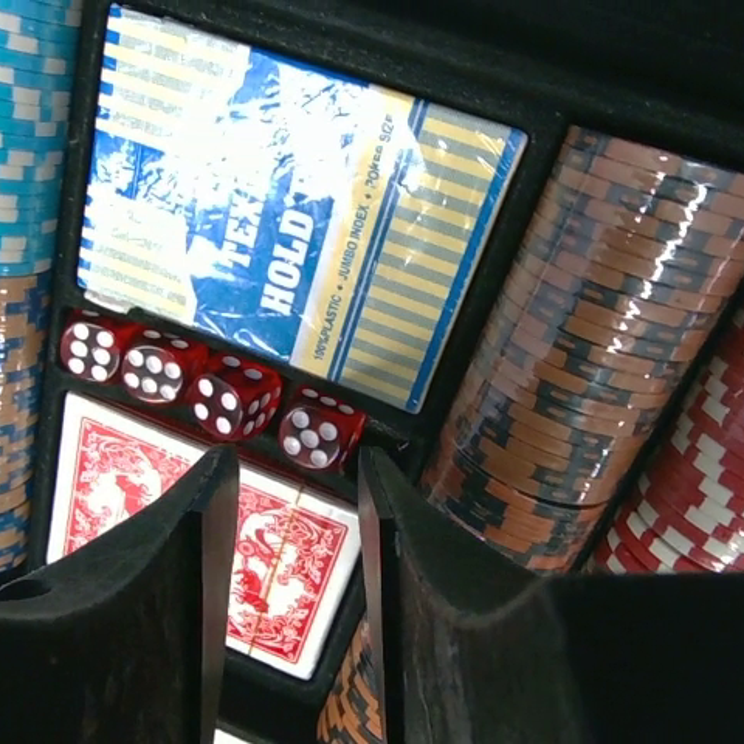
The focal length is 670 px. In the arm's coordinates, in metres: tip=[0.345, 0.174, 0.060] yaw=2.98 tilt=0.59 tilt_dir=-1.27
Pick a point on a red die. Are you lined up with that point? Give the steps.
Red die: at (323, 425)
Where the gripper would land: (323, 430)
Gap right in the picture ≈ 0.000 m
Gap up in the picture ≈ 0.001 m
Picture right, in the arm's axes = (cos(yaw), sin(yaw)) = (cos(2.98), sin(2.98)) = (-0.987, 0.161)
Picture up, in the arm's axes = (-sin(yaw), cos(yaw)) = (-0.161, -0.987)
Move = gap right * picture right + gap up * picture up = 0.000 * (-0.987, 0.161) + 0.001 * (-0.161, -0.987) = (0.000, -0.001) m
Goal = tip + move = (0.345, 0.174) + (0.000, -0.001) = (0.345, 0.173) m
Distance to move = sqrt(0.000^2 + (-0.001)^2) = 0.001 m
Lined up (within 0.02 m)? 0.001 < 0.02, so yes
